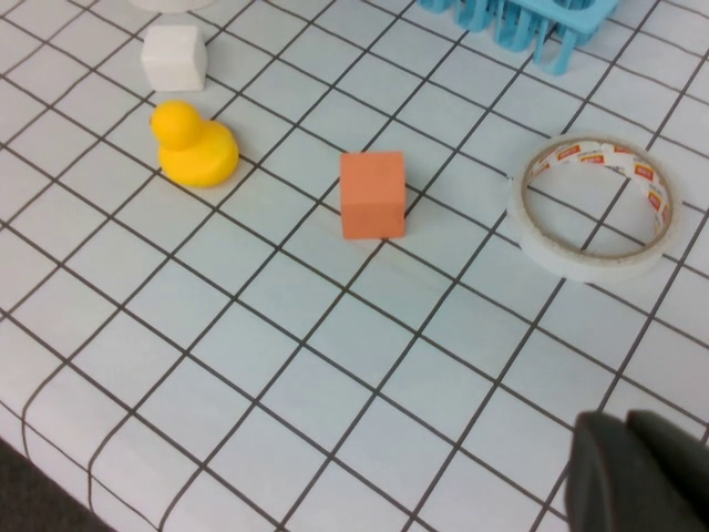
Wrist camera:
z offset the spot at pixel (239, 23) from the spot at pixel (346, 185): 4.6 in.
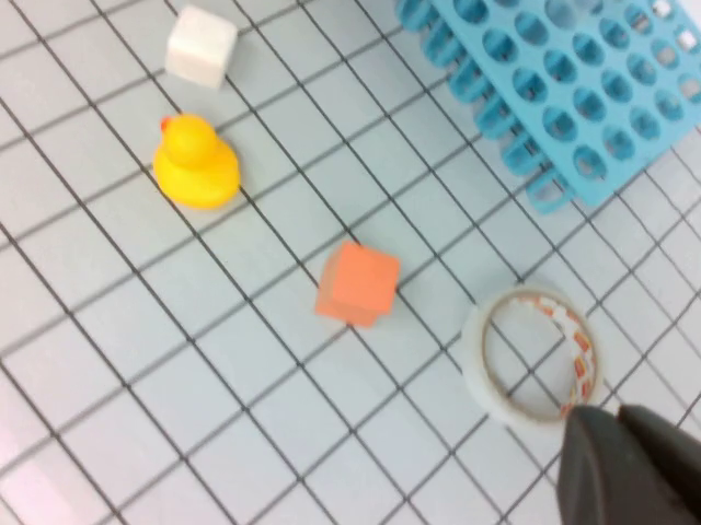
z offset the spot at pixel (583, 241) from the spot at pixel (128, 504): 6.0 in.
